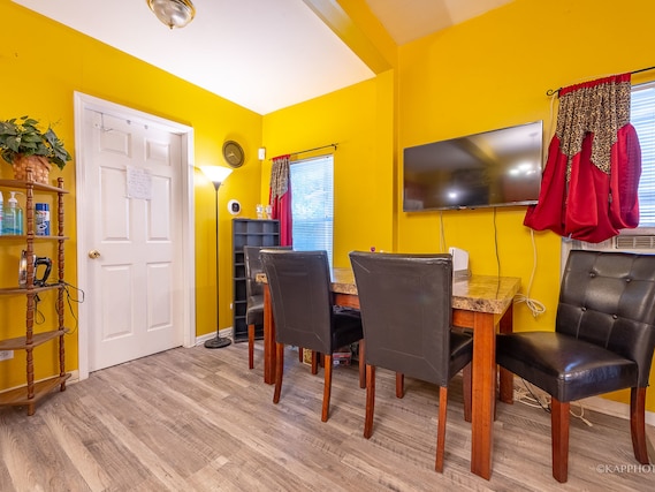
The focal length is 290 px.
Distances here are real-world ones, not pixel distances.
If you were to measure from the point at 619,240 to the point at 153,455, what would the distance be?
288 cm

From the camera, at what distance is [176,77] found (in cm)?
280

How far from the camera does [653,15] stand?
1.73m

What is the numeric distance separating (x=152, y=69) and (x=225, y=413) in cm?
291

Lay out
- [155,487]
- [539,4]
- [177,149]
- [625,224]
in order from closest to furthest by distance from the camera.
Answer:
[155,487] < [625,224] < [539,4] < [177,149]

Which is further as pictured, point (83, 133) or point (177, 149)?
point (177, 149)

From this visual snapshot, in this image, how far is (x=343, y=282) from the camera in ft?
5.64

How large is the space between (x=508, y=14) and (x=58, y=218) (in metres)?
3.57

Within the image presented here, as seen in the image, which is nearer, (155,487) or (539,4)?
(155,487)

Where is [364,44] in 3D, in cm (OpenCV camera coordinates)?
(28, -153, 223)

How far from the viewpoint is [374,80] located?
283 cm

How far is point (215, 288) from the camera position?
3.16 metres

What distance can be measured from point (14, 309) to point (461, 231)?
10.7 ft

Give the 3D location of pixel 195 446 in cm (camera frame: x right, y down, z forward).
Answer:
(-69, 104, 150)

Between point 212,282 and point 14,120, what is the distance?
1919mm

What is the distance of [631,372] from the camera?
1.34 metres

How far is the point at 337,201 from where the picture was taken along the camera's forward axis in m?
3.09

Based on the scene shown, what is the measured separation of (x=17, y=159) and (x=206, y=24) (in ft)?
5.06

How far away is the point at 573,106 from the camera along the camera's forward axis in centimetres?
188

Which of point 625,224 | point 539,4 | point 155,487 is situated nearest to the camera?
point 155,487

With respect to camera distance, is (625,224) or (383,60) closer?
(625,224)

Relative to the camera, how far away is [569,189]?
1863 mm

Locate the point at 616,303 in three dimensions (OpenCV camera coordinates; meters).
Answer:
(1.46, 0.29, 1.51)
